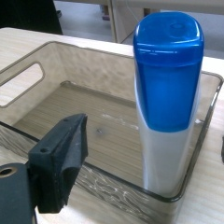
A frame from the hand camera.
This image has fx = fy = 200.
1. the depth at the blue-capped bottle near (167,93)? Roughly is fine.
~3 in
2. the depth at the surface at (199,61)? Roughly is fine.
~3 in
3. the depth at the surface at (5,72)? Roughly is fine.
~11 in
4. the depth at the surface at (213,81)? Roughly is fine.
~9 in
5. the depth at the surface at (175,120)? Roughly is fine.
~4 in
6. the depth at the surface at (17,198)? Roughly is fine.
~2 in
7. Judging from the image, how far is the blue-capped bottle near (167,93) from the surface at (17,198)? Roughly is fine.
~3 in
